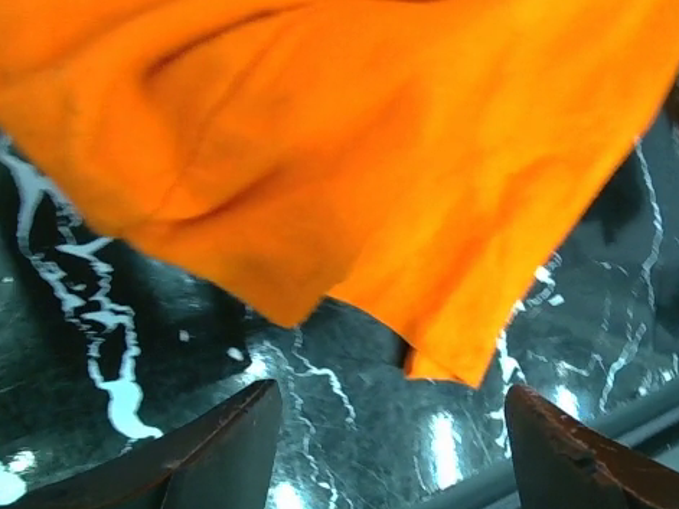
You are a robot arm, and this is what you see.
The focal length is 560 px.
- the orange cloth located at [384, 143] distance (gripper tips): 6.6cm
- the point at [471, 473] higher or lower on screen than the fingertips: lower
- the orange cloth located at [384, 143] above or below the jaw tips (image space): above
